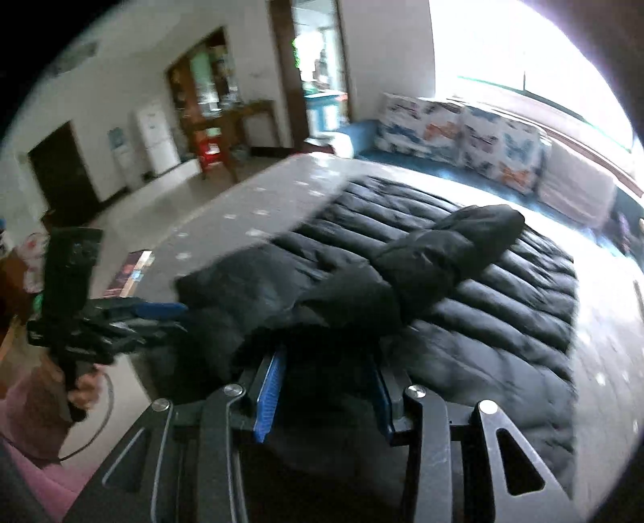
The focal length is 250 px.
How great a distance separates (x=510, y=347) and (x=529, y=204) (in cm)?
137.3

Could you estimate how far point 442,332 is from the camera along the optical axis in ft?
0.664

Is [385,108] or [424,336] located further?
[385,108]

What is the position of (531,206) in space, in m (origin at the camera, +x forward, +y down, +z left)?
(0.991, -0.414, -1.147)

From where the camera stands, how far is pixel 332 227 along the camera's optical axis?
0.308 m

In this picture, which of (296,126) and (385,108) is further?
(296,126)

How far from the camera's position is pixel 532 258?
24.9 cm

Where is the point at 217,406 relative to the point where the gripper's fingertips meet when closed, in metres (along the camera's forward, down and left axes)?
(-0.060, 0.006, 0.038)

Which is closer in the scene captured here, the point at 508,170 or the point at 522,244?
the point at 522,244

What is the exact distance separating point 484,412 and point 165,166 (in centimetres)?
399.1

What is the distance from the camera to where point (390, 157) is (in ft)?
4.603

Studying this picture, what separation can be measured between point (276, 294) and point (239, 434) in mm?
174

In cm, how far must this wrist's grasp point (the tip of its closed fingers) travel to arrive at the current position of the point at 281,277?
13.6

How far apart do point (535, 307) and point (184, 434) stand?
1.031 feet

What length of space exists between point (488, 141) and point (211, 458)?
5.761 feet

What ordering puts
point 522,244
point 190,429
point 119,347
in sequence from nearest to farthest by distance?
point 190,429 < point 119,347 < point 522,244

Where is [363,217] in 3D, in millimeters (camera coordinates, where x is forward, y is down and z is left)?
(323, -83, -49)

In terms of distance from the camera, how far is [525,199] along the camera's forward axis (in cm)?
104.3

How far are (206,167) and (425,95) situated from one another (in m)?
2.445

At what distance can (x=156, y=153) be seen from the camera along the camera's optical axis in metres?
2.540

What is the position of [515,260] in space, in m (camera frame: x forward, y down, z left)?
(0.250, -0.025, -0.243)

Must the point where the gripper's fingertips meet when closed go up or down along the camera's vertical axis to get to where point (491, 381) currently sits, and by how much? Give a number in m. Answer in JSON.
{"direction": "down", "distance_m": 0.048}

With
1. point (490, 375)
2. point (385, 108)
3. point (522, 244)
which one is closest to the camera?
point (490, 375)

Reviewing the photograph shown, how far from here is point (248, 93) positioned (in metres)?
2.001

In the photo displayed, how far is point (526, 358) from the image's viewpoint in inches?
6.51

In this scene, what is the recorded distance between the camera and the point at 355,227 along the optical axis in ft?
1.009

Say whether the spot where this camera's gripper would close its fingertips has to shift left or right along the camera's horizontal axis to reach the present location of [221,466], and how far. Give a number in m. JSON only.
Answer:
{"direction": "left", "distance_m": 0.028}
